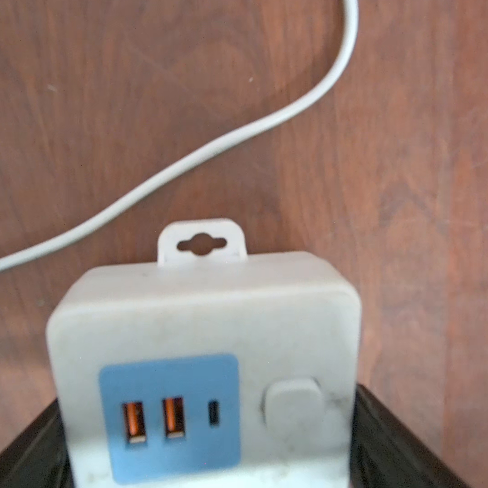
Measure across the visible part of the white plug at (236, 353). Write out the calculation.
Actual size ≈ 6.9 cm
Endpoints: (49, 353), (357, 353)
Size in pixels = 357 - 49 = 308 px
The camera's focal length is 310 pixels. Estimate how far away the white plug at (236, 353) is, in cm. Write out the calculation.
Depth = focal length × actual size / size in pixels = 310 × 6.9 / 308 = 6.9 cm
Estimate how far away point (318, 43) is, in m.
0.089
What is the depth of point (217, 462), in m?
0.072
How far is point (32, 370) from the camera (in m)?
0.105
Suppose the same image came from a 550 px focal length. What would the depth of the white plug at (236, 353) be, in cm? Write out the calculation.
Depth = focal length × actual size / size in pixels = 550 × 6.9 / 308 = 12.3 cm
